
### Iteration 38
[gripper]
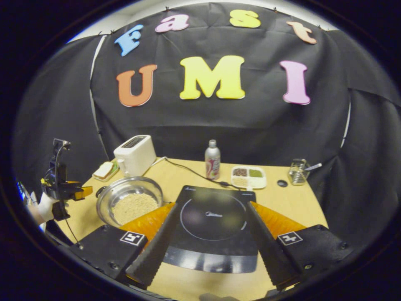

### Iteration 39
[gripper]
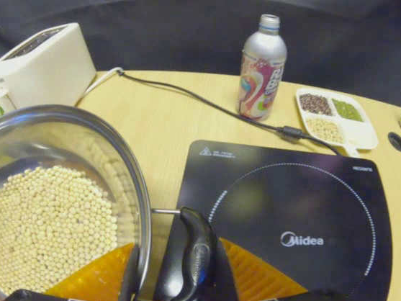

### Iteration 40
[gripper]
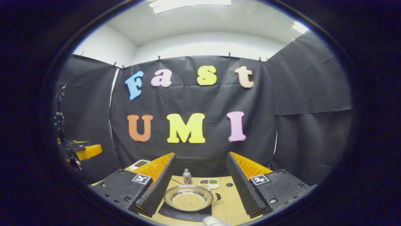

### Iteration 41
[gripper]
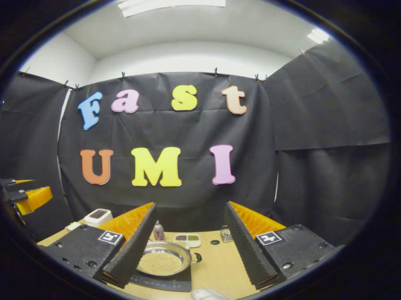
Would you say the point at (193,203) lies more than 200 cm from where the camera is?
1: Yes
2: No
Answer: 2
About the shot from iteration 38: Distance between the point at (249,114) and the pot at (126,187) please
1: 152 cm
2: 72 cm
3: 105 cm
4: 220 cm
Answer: 2
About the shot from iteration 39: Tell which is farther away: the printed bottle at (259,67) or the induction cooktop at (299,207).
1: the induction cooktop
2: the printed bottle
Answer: 2
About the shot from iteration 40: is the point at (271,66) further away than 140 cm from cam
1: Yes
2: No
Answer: 2
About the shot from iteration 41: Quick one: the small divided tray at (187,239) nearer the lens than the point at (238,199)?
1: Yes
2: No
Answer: 1
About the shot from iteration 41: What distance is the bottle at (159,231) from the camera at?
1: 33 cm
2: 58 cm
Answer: 2
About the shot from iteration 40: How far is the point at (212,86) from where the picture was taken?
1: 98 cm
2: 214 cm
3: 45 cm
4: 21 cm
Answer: 1
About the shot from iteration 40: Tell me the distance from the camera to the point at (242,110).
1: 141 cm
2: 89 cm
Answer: 2
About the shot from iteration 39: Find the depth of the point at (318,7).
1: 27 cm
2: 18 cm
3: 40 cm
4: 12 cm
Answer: 3
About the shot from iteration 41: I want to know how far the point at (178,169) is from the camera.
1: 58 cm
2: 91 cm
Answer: 2
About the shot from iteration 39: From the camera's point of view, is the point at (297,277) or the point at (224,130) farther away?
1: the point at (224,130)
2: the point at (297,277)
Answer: 1
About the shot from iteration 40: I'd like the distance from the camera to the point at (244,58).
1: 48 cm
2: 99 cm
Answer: 2
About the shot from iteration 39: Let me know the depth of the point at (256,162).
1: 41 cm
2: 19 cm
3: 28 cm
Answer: 3
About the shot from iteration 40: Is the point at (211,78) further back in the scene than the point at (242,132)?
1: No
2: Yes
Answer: 2
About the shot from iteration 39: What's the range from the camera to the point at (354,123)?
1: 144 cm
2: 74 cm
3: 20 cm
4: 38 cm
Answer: 4
